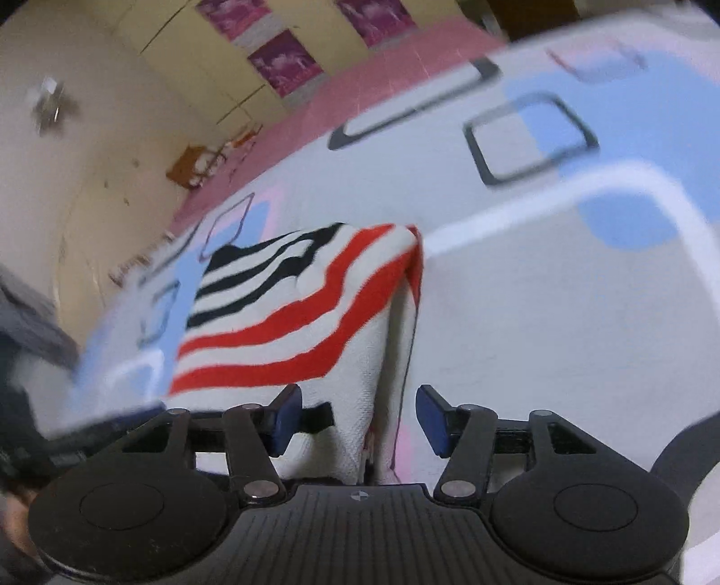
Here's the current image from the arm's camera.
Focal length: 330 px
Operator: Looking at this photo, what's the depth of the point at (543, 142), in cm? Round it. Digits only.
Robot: 22
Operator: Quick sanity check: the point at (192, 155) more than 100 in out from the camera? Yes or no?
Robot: No.
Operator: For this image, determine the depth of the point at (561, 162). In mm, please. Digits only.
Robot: 198
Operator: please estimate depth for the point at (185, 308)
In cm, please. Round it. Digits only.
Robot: 42
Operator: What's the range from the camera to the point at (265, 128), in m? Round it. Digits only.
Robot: 2.25
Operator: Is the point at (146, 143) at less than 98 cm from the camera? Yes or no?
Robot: No.
